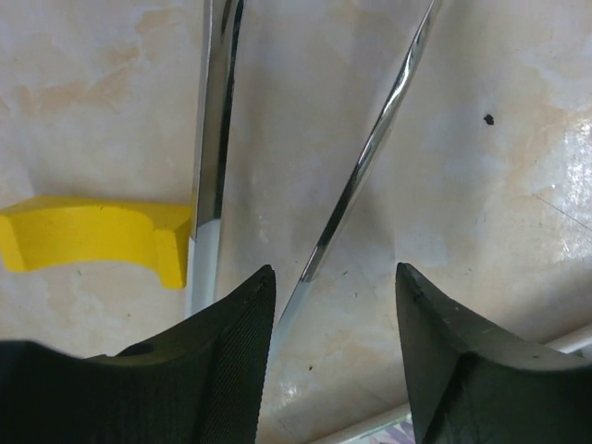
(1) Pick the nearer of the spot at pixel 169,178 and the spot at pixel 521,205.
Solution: the spot at pixel 521,205
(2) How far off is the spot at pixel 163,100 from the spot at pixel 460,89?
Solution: 10.7 centimetres
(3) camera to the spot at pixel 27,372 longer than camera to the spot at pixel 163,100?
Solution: no
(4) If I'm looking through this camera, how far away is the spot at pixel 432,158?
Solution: 13.8 centimetres
